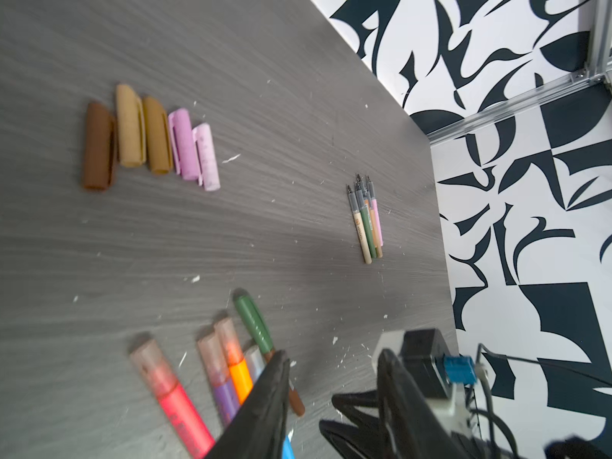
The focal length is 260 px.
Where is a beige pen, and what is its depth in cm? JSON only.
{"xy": [351, 196], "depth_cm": 41.9}
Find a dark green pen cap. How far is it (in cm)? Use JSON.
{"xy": [249, 313], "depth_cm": 24.1}
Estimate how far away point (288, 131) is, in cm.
34.3
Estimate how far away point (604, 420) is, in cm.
54.8
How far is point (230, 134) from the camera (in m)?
0.27
